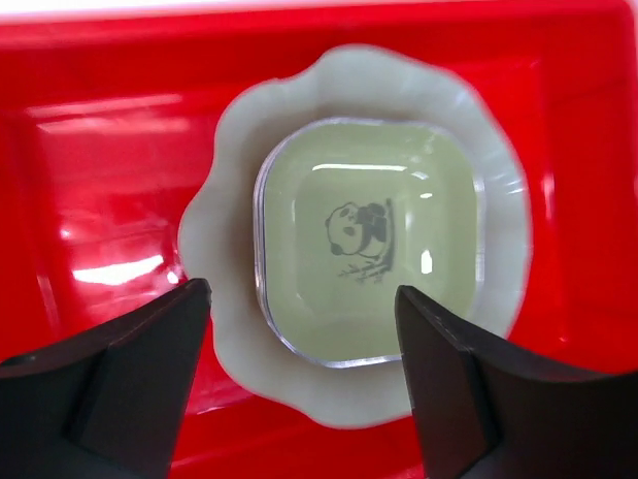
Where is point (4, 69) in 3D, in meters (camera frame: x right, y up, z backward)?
(-0.155, 0.083, -0.197)

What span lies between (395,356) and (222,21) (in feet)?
0.72

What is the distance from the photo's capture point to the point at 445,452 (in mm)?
102

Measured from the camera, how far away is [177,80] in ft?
0.81

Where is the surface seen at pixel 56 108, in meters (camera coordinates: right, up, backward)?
(-0.163, 0.081, -0.249)

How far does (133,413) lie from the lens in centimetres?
9.8

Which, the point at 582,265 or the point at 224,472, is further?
the point at 582,265

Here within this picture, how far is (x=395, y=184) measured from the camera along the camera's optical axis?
29.1 cm

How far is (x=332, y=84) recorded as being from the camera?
0.780ft

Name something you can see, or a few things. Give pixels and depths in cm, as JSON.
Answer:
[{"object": "small light-green dish", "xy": [368, 252], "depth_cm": 30.0}, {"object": "large scalloped dish", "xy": [235, 230], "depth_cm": 23.3}]

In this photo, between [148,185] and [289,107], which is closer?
[289,107]

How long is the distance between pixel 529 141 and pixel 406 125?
14.8cm

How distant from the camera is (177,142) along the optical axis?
0.27 m

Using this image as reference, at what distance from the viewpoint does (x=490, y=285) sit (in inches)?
11.21

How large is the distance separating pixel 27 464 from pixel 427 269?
266mm

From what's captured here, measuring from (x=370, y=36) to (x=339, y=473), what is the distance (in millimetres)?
272

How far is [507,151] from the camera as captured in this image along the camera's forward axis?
265mm

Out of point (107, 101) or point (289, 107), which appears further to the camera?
point (107, 101)
